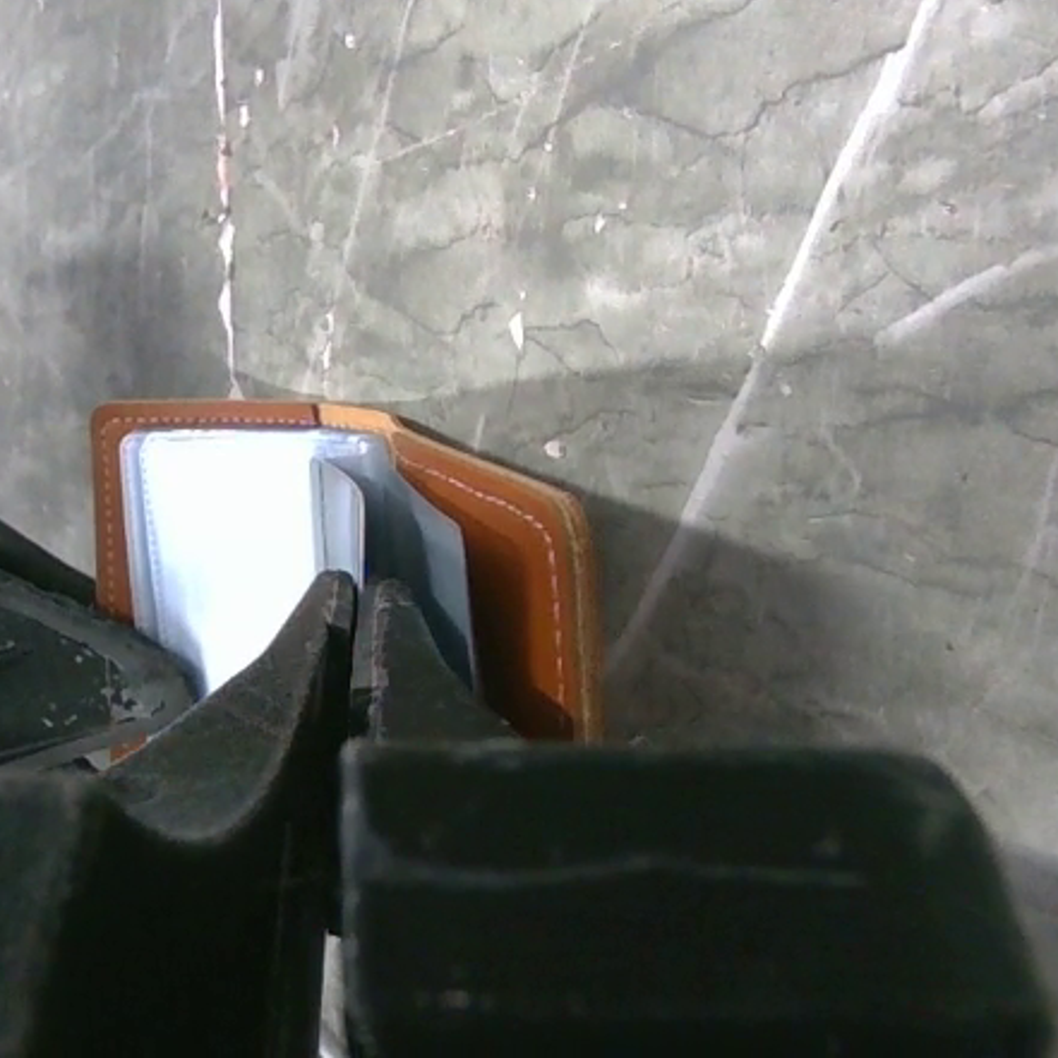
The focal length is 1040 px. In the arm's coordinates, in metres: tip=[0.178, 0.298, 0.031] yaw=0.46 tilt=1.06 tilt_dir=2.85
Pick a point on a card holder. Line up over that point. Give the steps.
Card holder: pixel (519, 517)
Spot straight below the gripper: (491, 575)
Offset right in the picture: about 0.014 m
Offset up in the picture: about 0.014 m
Picture right, in the arm's axes = (cos(yaw), sin(yaw)) = (cos(0.46), sin(0.46)) = (0.896, 0.444)
Picture up, in the arm's axes = (-sin(yaw), cos(yaw)) = (-0.444, 0.896)
Move = offset right * picture right + offset up * picture up = 0.014 * (0.896, 0.444) + 0.014 * (-0.444, 0.896) = (0.006, 0.019) m
Goal = tip + move = (0.178, 0.298) + (0.006, 0.019) = (0.184, 0.317) m
Length of the move = sqrt(0.006^2 + 0.019^2) = 0.01992 m
Lined up already (within 0.02 m)? 0.01992 < 0.02, so yes
